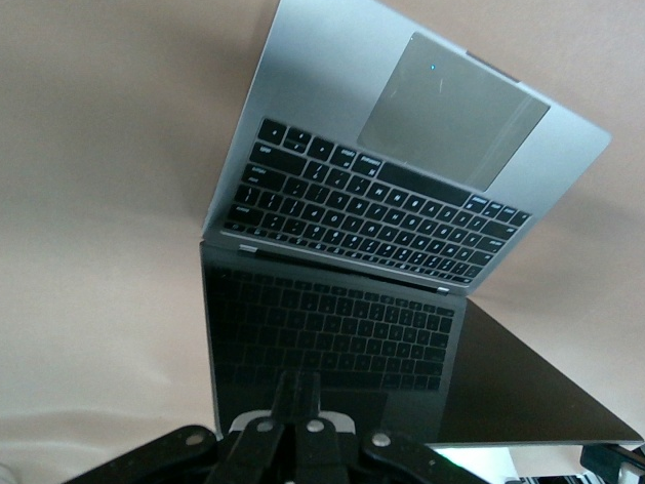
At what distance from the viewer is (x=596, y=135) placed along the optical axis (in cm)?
33.9

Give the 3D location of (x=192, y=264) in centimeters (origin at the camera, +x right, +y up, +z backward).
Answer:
(-11.4, -1.9, -34.7)

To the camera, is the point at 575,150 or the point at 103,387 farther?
the point at 103,387

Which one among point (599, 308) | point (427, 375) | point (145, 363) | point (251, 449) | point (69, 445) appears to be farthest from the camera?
point (599, 308)

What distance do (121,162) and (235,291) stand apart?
0.394 ft

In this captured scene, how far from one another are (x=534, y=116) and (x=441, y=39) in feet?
0.36

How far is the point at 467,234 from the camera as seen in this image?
1.263ft

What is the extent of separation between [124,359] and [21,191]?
8.16 inches

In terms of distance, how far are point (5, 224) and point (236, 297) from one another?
179 mm

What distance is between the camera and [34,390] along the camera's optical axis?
16.21 inches

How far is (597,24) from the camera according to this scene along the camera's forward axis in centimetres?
28.0

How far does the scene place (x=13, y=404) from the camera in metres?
0.42

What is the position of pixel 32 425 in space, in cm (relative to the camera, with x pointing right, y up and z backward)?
(-33.2, -20.9, -45.0)

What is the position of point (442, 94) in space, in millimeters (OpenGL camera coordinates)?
(87, 107, -287)

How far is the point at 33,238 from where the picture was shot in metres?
0.30

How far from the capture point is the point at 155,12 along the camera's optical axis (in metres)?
0.23

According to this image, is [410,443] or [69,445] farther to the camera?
[69,445]

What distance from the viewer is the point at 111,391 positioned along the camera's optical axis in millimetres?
439

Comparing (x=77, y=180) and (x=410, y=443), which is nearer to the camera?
(x=410, y=443)

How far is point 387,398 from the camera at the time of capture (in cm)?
23.3

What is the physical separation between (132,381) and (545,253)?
478 mm

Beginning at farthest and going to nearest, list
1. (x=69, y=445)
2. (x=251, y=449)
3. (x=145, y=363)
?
1. (x=69, y=445)
2. (x=145, y=363)
3. (x=251, y=449)

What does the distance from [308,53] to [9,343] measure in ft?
1.21
